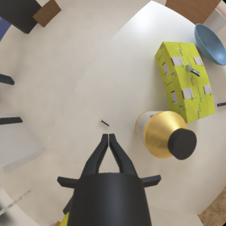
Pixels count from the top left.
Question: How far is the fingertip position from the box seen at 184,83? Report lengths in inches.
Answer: 6.4

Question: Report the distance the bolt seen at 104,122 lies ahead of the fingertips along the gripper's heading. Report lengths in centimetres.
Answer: 7.0

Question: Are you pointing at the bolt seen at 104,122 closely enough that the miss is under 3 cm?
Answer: yep

